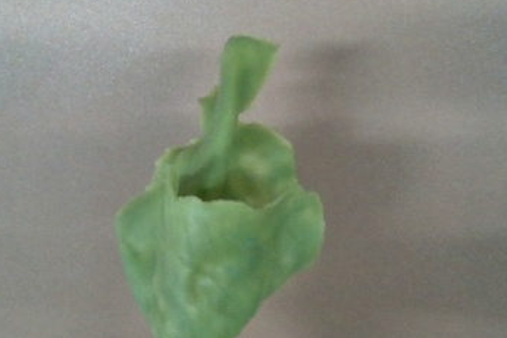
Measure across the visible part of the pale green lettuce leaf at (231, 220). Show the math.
Physical span ~ 4.1 cm
Edges: (155, 171), (304, 267)
Apparent span = sqrt((304 - 155)**2 + (267 - 171)**2) = 177 px
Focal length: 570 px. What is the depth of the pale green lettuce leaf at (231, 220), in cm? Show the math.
Depth = focal length * physical span / apparent span = 570 * 4.1 / 177 = 13.2 cm
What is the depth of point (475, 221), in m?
0.22
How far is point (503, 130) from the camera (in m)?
0.21
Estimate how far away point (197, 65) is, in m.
0.22
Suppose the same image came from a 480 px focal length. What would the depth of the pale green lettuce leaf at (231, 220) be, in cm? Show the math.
Depth = focal length * physical span / apparent span = 480 * 4.1 / 177 = 11.1 cm
